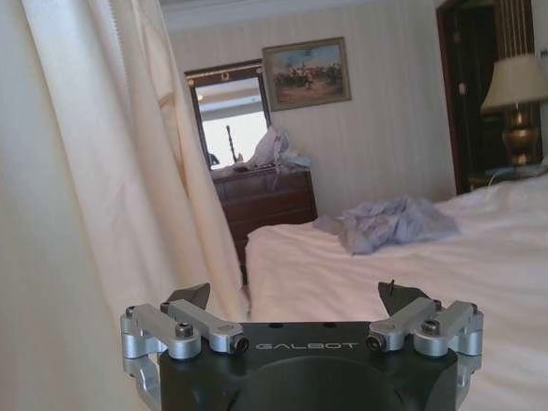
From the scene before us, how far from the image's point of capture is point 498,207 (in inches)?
59.86

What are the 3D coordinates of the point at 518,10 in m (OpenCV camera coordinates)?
(1.678, -1.337, 2.520)

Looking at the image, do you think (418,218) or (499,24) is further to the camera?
(499,24)

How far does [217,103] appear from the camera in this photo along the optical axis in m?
3.382

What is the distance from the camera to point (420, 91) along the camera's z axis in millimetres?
3560

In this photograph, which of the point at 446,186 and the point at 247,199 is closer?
the point at 247,199

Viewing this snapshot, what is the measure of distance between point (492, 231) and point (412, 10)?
3.035 m

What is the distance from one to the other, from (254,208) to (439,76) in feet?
7.275

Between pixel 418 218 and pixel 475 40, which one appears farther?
pixel 475 40

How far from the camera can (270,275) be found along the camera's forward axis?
1.094 metres

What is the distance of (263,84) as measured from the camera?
340.8 centimetres

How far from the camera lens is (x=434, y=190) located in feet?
12.080

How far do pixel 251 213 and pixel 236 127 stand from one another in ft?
2.834

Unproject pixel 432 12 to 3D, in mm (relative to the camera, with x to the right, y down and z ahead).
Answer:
(1499, -1830, 3485)

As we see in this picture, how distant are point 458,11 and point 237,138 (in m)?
2.306

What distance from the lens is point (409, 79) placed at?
139.34 inches

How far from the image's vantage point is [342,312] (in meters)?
0.771
